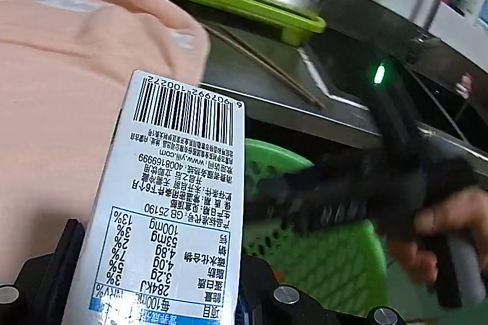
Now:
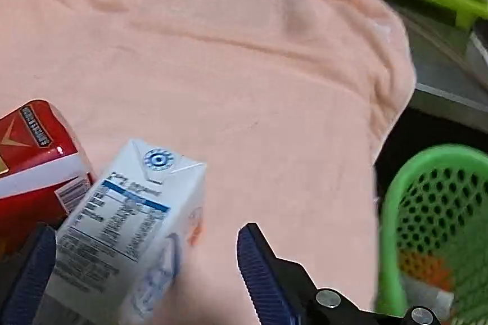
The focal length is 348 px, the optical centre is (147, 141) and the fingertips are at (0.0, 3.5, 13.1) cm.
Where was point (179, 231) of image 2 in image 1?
out of view
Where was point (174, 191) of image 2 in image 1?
out of view
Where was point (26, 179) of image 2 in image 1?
out of view
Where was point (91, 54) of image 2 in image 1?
out of view
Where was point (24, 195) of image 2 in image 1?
out of view
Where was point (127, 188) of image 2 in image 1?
out of view
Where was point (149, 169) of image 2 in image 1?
out of view
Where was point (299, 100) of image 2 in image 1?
[60, 87]
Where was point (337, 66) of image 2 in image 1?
[106, 61]
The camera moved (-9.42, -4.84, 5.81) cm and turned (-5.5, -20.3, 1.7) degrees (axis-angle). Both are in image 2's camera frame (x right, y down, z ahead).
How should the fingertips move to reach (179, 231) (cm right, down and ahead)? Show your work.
In image 1: out of view, so can't triangulate
Depth by eye ≈ 14.9 cm
Right of the camera = (x − centre x) × depth ÷ focal length = (179 − 147) × 14.9 ÷ 348 = 1.4 cm
Down from the camera = (y − centre y) × depth ÷ focal length = (231 − 141) × 14.9 ÷ 348 = 3.9 cm
Offset = (right, down, depth) − fingertips = (1.4, 3.9, 14.9) − (0.0, 3.5, 13.1) = (1.4, 0.4, 1.8) cm
Would the fingertips close on that exact spot? no
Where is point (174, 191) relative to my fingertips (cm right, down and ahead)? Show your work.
In image 1: out of view, so can't triangulate
Depth by eye ≈ 14.6 cm
Right of the camera = (x − centre x) × depth ÷ focal length = (174 − 147) × 14.6 ÷ 348 = 1.1 cm
Down from the camera = (y − centre y) × depth ÷ focal length = (191 − 141) × 14.6 ÷ 348 = 2.1 cm
Offset = (right, down, depth) − fingertips = (1.1, 2.1, 14.6) − (0.0, 3.5, 13.1) = (1.1, -1.4, 1.5) cm
Would the fingertips close on that exact spot? no
